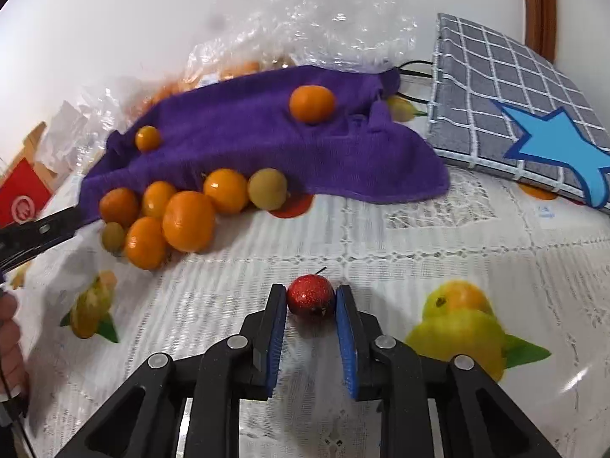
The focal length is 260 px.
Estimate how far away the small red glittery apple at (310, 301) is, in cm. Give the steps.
Physical span ~ 2.1 cm
Edges: (306, 274), (314, 320)
Span in the image = sqrt((314 - 306)**2 + (320 - 274)**2) = 47 px
Distance = focal length * physical span / span in the image = 260 * 2.1 / 47 = 11.6 cm
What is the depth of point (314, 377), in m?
0.105
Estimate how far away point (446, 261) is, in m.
0.132
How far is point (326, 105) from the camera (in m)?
0.224
